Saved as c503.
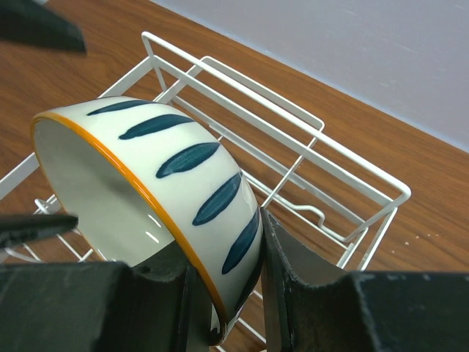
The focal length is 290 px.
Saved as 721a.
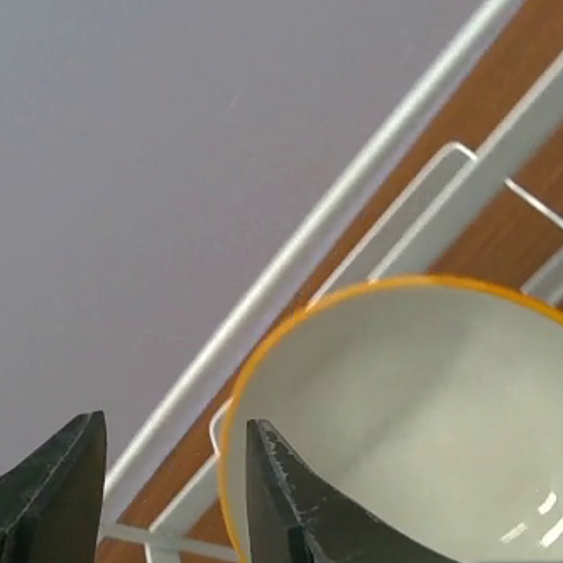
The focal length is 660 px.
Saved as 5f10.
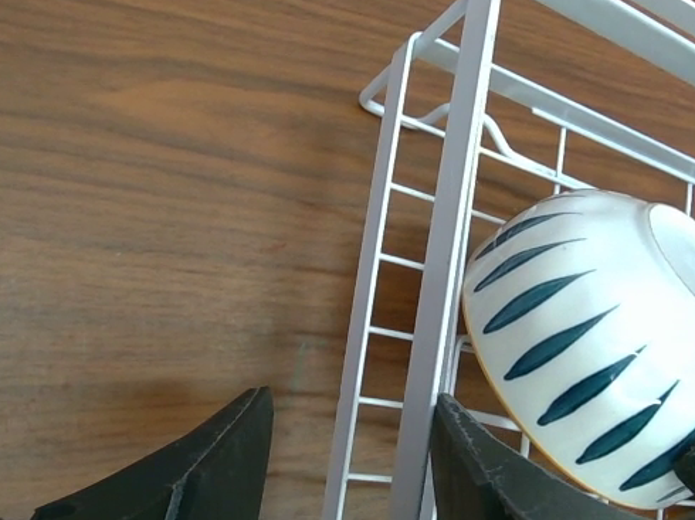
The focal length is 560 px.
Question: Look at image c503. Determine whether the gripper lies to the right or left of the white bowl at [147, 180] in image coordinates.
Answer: right

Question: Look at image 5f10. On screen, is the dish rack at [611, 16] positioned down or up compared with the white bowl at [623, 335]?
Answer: up

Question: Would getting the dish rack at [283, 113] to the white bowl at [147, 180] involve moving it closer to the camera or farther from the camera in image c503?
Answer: closer

